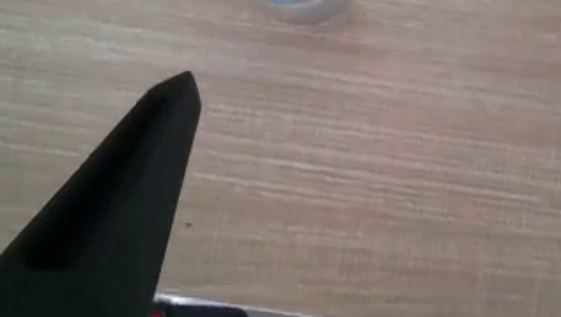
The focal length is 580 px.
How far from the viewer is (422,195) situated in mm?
303

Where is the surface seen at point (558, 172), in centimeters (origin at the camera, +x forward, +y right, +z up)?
(29.2, 14.9, -0.8)

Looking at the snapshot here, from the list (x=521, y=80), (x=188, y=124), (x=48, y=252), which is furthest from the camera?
(x=521, y=80)

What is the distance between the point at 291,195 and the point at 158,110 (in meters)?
0.21

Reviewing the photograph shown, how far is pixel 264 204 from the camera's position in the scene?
0.32 m

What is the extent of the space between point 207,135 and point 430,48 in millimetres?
129

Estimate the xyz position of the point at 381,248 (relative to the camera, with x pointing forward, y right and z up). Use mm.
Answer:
(305, 54, -47)

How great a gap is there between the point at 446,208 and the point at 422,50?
8.6 cm

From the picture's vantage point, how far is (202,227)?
321mm

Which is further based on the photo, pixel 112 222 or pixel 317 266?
pixel 317 266

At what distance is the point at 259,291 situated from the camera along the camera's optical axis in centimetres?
31.3

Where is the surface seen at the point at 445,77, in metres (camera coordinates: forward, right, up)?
(0.303, 0.090, 0.044)

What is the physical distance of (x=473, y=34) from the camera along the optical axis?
0.988 feet

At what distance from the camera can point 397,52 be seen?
1.007 ft

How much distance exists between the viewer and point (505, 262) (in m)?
0.29

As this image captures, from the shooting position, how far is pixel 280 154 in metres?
0.32

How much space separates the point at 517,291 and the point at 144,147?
0.25 meters

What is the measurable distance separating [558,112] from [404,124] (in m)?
0.09

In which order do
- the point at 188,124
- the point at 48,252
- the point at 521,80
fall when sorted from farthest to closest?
the point at 521,80
the point at 188,124
the point at 48,252

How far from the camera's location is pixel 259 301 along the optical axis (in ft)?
1.02

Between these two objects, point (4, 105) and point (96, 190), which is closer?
point (96, 190)

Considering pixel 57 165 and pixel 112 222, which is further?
pixel 57 165

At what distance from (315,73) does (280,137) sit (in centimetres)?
3.9
